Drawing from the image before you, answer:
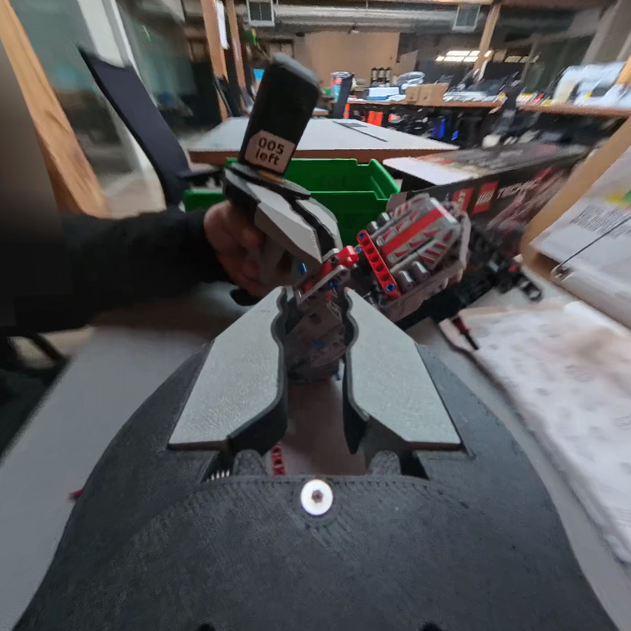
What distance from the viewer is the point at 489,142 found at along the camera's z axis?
452.2 cm

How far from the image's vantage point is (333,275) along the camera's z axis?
14.8 cm

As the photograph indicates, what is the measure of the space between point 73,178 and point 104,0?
4.707m

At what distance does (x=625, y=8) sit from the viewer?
4.221 meters

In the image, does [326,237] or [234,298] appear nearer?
[326,237]

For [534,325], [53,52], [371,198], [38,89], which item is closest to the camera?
[534,325]

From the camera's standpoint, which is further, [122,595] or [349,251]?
[349,251]

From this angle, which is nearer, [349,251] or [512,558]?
[512,558]

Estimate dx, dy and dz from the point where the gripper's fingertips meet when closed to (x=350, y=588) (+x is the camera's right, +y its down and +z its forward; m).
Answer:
(0.006, 0.055, -0.113)

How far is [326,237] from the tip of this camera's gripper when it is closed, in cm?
4.4

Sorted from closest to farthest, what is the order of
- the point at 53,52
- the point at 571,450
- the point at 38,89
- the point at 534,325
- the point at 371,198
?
the point at 571,450, the point at 534,325, the point at 371,198, the point at 38,89, the point at 53,52

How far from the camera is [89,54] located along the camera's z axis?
2.815 feet

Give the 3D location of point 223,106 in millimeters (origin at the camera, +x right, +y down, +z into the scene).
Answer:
(-1394, -3180, 4031)

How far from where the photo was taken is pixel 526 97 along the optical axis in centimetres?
422.0

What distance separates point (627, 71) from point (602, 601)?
719.5cm

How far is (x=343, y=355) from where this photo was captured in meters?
0.203

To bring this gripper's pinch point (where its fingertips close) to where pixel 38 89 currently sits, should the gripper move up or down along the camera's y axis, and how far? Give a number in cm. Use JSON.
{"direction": "up", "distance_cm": 56.7}

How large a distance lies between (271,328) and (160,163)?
4.182ft

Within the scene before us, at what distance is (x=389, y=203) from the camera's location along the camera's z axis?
0.768 ft

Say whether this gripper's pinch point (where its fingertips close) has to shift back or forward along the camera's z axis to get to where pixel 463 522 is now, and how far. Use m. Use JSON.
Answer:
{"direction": "back", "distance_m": 0.106}

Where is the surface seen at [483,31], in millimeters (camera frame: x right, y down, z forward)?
(3167, -5349, 4978)

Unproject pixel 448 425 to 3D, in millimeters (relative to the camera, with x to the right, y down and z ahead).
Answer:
(34, 28, 67)

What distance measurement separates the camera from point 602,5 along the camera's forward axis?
14.364 ft

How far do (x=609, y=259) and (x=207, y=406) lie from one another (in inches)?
12.73

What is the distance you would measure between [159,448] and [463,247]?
14.1 cm

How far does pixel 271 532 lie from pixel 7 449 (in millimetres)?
305

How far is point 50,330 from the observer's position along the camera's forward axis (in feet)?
1.070
